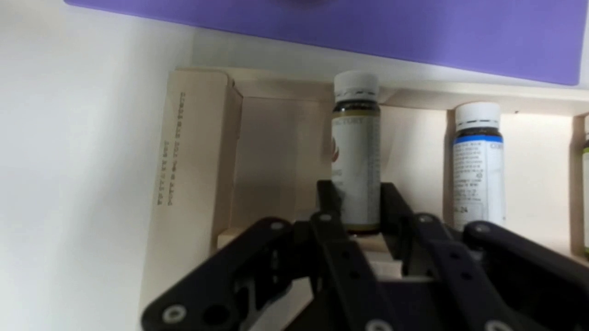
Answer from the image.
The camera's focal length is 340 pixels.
(1) What's the distance from my viewpoint to the tray @ <195, 138>? [centimetres]
Solution: approximately 18.0 cm
(2) How far off is the blue-banded bottle @ <478, 179> from whoever took this picture? [centimetres]
Solution: approximately 17.1 cm
(3) How far into the scene is pixel <383, 167>, counting from the camera? [centimetres]
Solution: approximately 19.7 cm
(4) Relative to the camera, is pixel <125, 90> nearer than pixel <175, 87>? Yes or no?
Solution: no
(5) Please report the distance between the lens and pixel <546, 94>. [centimetres]
Solution: approximately 17.5 cm
